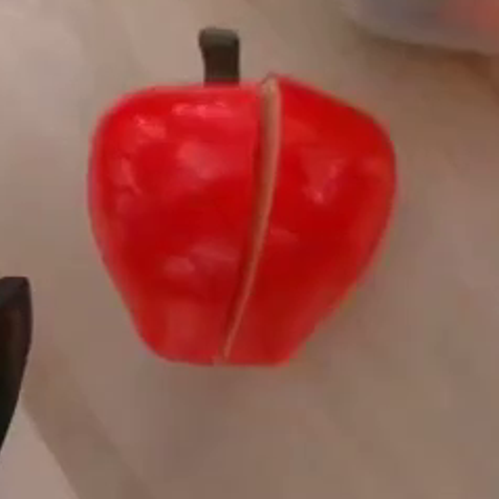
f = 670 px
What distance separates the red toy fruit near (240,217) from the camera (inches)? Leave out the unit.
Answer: 4
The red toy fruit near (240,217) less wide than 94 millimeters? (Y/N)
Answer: Y
